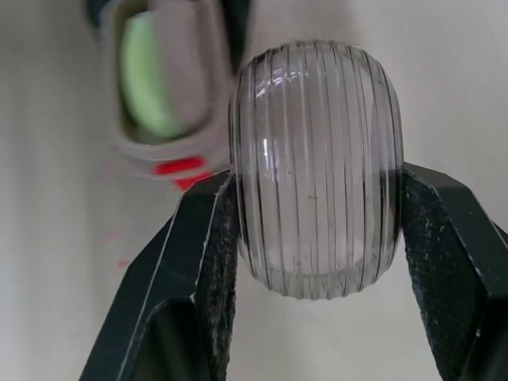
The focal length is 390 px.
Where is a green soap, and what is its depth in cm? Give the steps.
Position in the image: (145, 93)
Endpoints: (128, 20), (160, 136)
Apparent span = √((160 - 128)² + (136 - 20)²) = 120 px
Physical span ≈ 4.7 cm
Depth = focal length · physical span / apparent span = 390 · 4.7 / 120 = 15.3 cm
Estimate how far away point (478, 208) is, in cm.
6.8
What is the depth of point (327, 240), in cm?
9.0
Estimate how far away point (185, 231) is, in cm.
6.8
